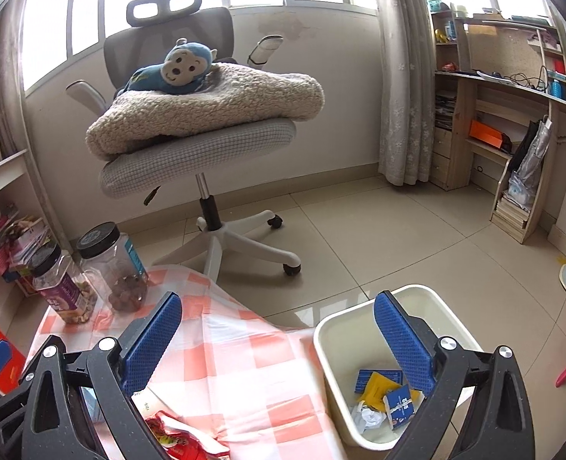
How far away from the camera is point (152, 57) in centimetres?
61.6

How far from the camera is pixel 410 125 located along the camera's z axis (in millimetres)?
1016

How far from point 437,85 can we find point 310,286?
1.398m

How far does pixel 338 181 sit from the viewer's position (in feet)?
4.528

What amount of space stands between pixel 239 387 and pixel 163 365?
0.419ft

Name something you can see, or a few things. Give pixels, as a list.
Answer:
- white bin [333,362]
- desk [510,112]

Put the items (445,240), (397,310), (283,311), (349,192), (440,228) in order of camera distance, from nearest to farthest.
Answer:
(397,310) → (283,311) → (445,240) → (440,228) → (349,192)

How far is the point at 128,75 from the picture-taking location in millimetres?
574

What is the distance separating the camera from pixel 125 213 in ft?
3.650

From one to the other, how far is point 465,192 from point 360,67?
3.242ft

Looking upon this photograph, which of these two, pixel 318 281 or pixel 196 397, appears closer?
pixel 196 397

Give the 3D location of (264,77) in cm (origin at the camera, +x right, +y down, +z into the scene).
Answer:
(-3.9, -32.7, 43.3)

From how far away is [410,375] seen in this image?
0.217ft

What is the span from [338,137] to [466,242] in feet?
2.888

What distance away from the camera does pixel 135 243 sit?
108.6cm

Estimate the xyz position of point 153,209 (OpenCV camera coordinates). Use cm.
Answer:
(-71.6, -11.4, 117.1)

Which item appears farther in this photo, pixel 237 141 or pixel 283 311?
pixel 283 311

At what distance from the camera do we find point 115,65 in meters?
0.527
